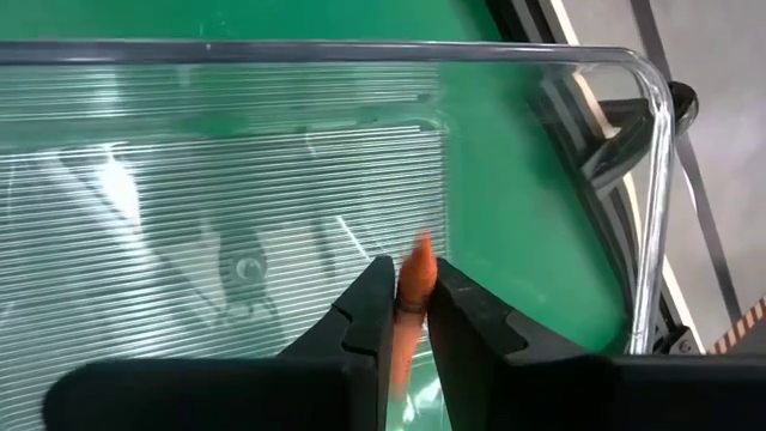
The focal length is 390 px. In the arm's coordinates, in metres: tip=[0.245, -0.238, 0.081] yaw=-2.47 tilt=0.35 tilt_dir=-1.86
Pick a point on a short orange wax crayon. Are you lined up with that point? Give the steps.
Short orange wax crayon: pixel (412, 287)
Where the gripper would land: (351, 222)
Error right in the picture ≈ -0.007 m, ignoring height (the point only appears right of the landing spot because of the viewpoint)
Error up in the picture ≈ 0.003 m
Picture right, in the arm's axes = (cos(yaw), sin(yaw)) = (cos(-2.47), sin(-2.47)) = (-0.783, -0.622)
Picture up, in the arm's axes = (-sin(yaw), cos(yaw)) = (0.622, -0.783)
Move = error right × picture right + error up × picture up = -0.007 × (-0.783, -0.622) + 0.003 × (0.622, -0.783) = (0.007, 0.002) m
Target = tip + move = (0.245, -0.238) + (0.007, 0.002) = (0.252, -0.236) m
Length of the move = √(0.007² + 0.002²) = 0.007 m
Lined up (within 0.02 m)? 0.007 < 0.02, so yes
